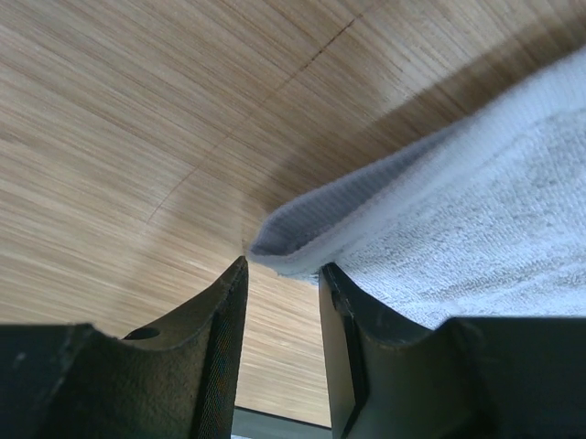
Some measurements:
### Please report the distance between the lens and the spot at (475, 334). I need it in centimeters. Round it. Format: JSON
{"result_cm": 3}

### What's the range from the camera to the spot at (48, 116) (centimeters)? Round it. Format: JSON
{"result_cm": 10}

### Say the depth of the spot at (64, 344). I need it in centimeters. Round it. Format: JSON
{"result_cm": 3}

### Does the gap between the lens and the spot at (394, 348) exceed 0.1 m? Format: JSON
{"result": false}

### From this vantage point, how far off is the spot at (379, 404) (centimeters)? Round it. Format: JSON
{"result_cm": 6}

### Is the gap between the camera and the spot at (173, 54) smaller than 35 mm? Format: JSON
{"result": false}

